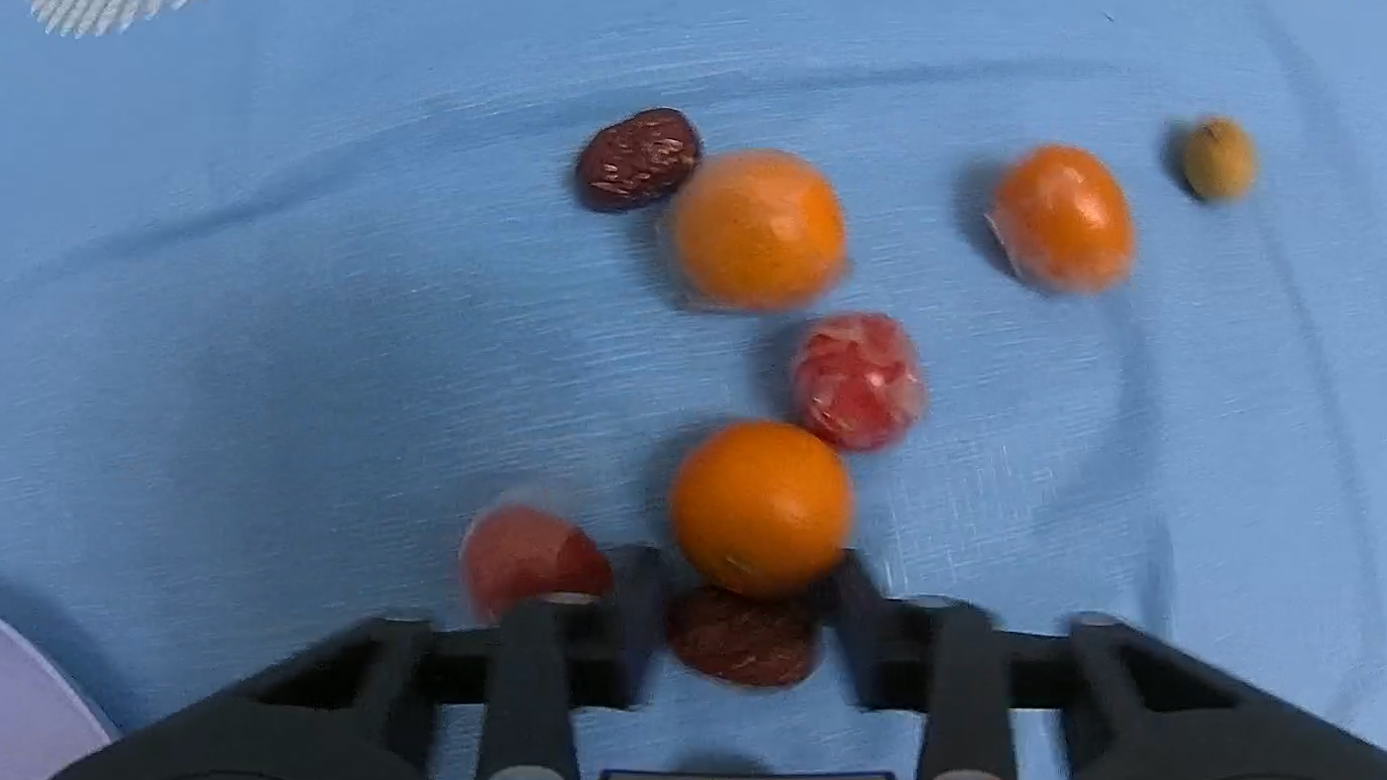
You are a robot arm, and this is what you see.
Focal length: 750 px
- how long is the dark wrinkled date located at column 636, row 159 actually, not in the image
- 3.1 centimetres
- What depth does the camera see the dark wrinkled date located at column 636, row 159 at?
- 17.2 centimetres
